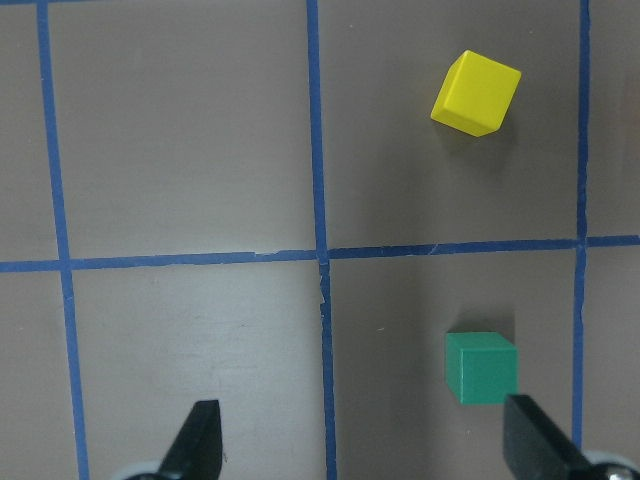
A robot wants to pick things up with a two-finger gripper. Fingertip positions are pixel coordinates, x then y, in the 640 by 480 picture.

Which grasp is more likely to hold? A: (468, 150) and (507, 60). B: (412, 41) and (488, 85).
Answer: A

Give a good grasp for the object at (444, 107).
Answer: [[431, 81], [507, 114]]

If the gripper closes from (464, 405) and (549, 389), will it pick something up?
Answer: No

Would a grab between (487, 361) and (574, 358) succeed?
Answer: No

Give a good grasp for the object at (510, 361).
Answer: [[434, 368], [519, 354]]

